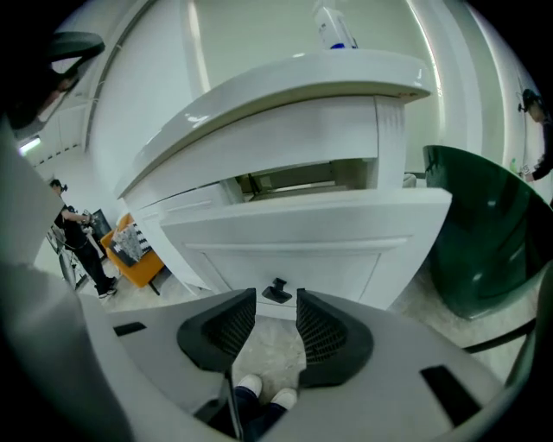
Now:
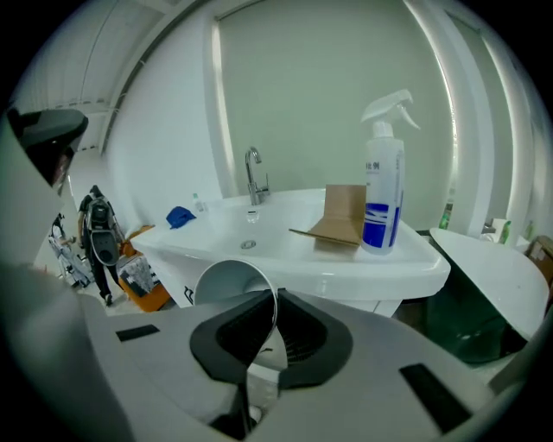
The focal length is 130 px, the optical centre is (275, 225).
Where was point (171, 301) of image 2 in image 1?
[165, 271]
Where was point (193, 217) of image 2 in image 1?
hidden
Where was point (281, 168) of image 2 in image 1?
hidden
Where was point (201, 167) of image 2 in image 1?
hidden
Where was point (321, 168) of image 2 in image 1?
hidden
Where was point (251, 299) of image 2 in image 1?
on the gripper
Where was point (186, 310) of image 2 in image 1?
on the gripper
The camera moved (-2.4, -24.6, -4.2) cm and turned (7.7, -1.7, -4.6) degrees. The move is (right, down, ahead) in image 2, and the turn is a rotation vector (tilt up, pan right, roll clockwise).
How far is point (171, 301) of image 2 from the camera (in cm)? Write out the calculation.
In image 1: (165, 271)
Lens distortion: too large to triangulate
Depth by eye ≈ 94.4 cm
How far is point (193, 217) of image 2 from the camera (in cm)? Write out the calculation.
In image 1: hidden, so can't triangulate
Depth by eye ≈ 66.9 cm
